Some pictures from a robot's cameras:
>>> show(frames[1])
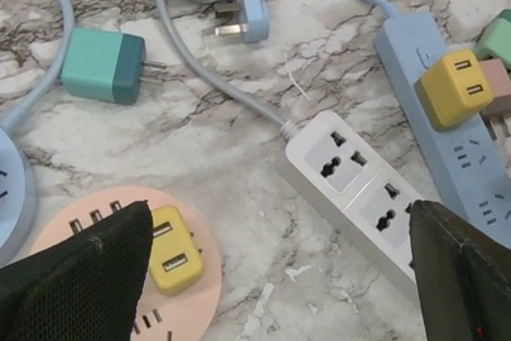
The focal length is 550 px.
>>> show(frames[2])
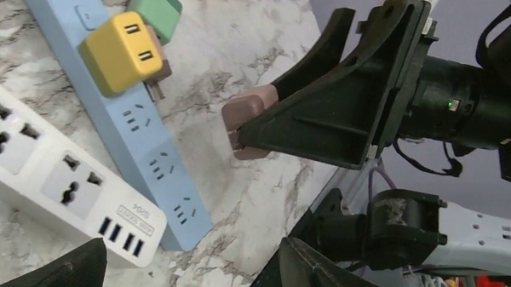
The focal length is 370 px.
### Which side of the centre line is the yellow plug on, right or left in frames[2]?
Left.

